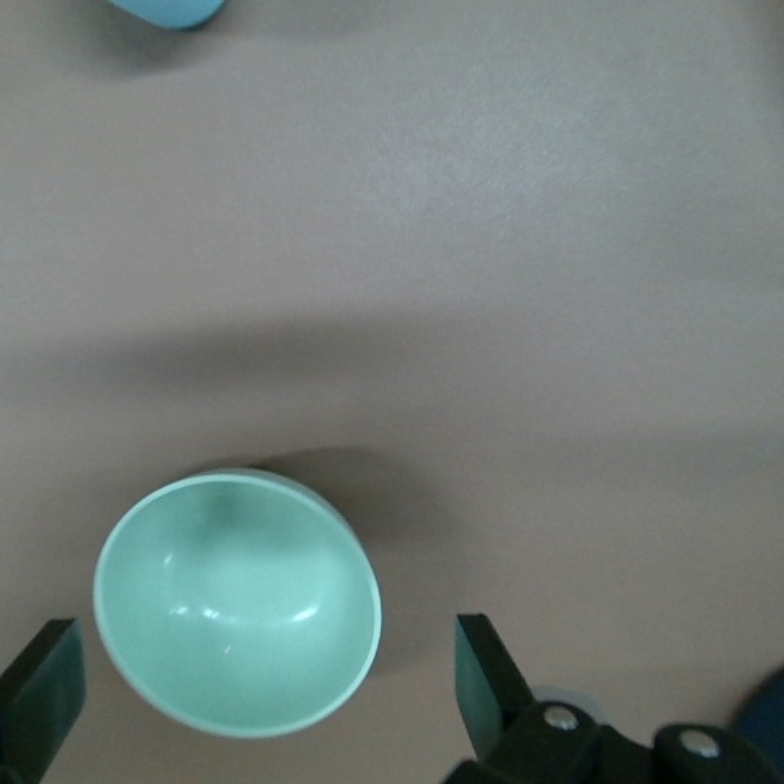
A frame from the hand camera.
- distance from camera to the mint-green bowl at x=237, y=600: 13.3 inches.
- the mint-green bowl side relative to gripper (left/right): Left.
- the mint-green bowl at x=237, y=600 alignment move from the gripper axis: Left by 1.1 inches / down by 2.8 inches.
